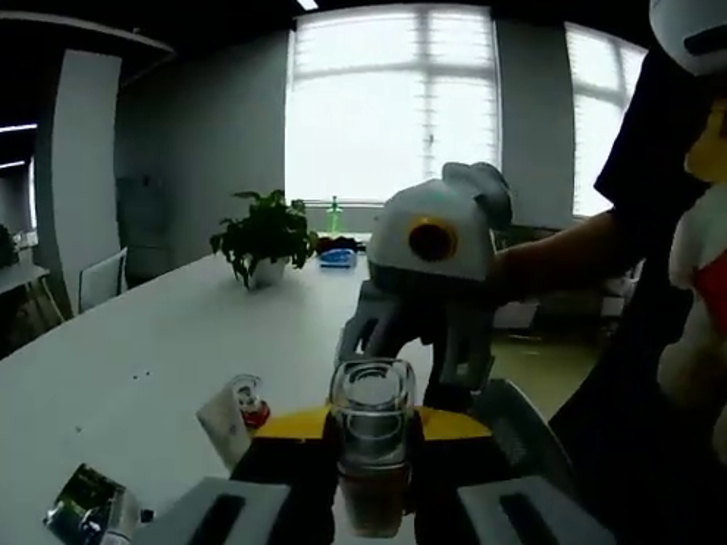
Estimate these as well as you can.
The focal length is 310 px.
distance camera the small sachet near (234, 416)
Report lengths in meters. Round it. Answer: 0.28 meters
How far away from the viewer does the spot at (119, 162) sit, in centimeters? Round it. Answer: 279 centimeters
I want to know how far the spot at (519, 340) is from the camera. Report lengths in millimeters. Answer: 2133 millimeters
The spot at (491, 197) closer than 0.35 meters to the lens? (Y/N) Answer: Y
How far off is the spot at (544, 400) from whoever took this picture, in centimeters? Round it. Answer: 147 centimeters
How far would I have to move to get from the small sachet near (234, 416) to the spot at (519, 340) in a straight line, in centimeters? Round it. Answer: 231 centimeters
